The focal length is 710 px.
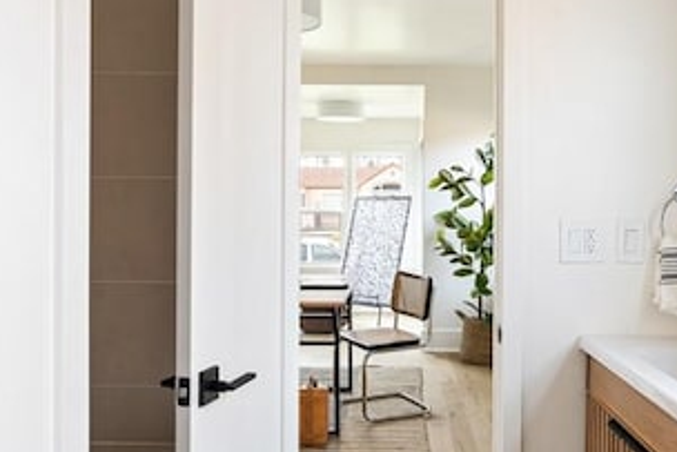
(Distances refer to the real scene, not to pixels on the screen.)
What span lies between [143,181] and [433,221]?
189 inches

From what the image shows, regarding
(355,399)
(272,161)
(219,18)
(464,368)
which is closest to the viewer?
(219,18)

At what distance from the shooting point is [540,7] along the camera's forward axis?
80.1 inches

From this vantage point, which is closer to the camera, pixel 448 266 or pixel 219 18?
pixel 219 18

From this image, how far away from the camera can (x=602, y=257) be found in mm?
2050

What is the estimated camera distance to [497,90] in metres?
2.09

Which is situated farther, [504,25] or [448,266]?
[448,266]

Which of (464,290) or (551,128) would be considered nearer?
(551,128)

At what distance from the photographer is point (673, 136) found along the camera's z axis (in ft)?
6.64

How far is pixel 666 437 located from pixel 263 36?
1.31 m

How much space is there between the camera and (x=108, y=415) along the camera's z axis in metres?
2.07

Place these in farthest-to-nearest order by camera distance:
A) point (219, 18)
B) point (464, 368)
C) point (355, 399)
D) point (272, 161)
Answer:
point (464, 368) > point (355, 399) > point (272, 161) > point (219, 18)

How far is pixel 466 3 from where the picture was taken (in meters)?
4.45

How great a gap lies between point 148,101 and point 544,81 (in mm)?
1149

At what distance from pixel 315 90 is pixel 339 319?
2.99 metres

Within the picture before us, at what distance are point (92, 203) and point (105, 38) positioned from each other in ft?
1.54

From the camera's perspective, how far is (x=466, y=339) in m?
5.86

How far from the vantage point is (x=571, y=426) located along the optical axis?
2.07 metres

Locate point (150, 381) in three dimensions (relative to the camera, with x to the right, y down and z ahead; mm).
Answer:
(-529, 440, 2057)

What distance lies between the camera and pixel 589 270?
6.75 ft

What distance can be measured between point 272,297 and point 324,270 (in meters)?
5.89

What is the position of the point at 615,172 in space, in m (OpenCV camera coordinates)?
(0.82, -0.16, 2.04)

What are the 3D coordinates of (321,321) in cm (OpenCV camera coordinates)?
(-9, 55, 414)
